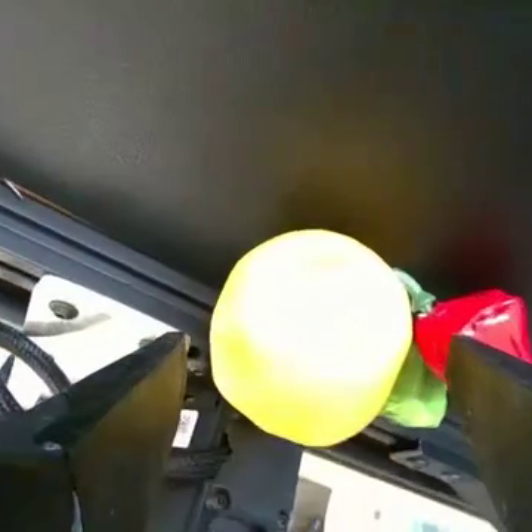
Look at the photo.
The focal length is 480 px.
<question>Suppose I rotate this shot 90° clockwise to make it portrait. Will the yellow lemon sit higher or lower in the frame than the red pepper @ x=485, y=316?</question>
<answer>higher</answer>
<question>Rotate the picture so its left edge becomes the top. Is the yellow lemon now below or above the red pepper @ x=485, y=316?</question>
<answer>above</answer>
